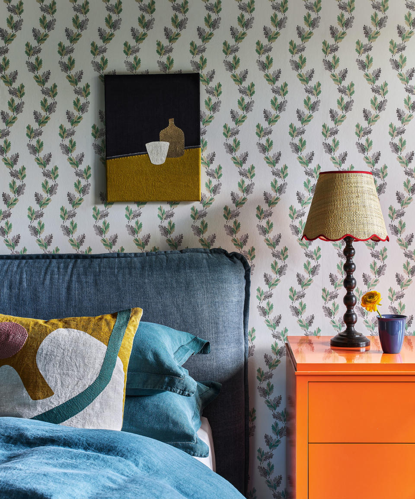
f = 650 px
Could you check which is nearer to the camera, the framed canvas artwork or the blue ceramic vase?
The blue ceramic vase.
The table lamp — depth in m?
Approximately 1.84 m.
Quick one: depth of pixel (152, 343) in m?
Approximately 1.69 m.
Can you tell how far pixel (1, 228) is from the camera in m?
Approximately 2.19 m.
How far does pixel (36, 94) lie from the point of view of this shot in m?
Approximately 2.17 m.
